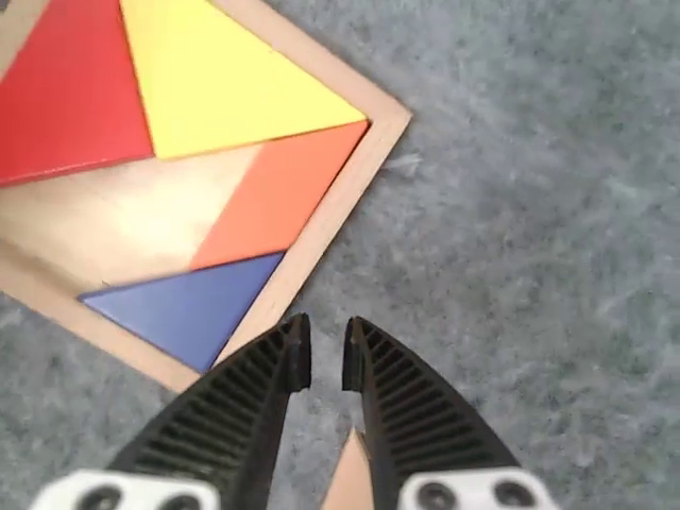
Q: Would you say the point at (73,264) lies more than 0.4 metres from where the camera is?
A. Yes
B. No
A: B
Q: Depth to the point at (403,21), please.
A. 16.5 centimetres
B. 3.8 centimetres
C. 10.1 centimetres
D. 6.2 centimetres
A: A
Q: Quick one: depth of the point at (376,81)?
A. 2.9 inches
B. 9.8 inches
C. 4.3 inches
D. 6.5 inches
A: D
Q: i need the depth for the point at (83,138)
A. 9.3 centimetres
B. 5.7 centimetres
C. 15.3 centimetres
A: C
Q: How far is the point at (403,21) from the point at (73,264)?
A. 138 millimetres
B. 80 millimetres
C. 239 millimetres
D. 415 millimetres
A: A
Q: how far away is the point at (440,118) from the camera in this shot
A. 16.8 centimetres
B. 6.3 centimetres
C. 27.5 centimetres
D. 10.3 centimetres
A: A
